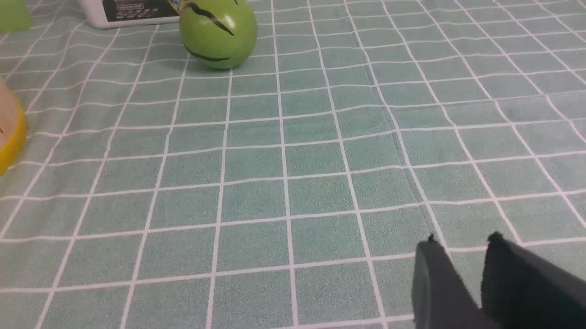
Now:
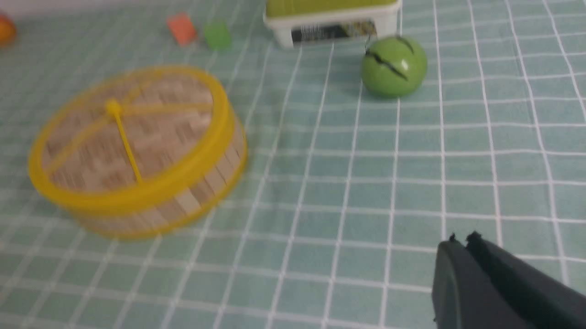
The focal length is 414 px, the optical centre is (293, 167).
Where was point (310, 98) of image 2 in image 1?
[122, 75]
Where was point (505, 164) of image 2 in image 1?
[348, 121]
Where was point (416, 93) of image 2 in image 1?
[251, 64]
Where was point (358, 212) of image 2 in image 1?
[176, 189]
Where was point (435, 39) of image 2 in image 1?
[271, 21]
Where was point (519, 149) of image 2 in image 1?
[362, 107]
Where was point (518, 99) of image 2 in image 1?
[355, 65]
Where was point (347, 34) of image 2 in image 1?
[170, 8]
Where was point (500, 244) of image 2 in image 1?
[350, 202]
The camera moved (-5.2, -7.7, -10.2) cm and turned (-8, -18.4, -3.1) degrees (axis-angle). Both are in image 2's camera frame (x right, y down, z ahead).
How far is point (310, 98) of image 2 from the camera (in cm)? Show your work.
In image 1: (122, 75)
Lens distortion: small
With the camera's turn undone = (122, 75) rotated by (8, 18.4, 3.1) degrees = (266, 15)
Parallax in y = 15 - 98 = -83 px
Pixels from centre = 15 - 167 = -152 px
Depth = (focal length * move down - pixels from centre * move ahead) / parallax = (414 * (-7.7) - (-152) * (-10.2)) / (-83) = (-3187.8 - 1550.4) / (-83) = -4738.2 / (-83) = 57.1 cm
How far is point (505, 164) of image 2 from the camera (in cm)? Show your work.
In image 1: (348, 121)
Lens distortion: small
With the camera's turn undone = (348, 121) rotated by (8, 18.4, 3.1) degrees = (503, 60)
Parallax in y = 60 - 164 = -104 px
Pixels from centre = 60 - 167 = -107 px
Depth = (focal length * move down - pixels from centre * move ahead) / parallax = (414 * (-7.7) - (-107) * (-10.2)) / (-104) = (-3187.8 - 1091.4) / (-104) = -4279.2 / (-104) = 41.1 cm
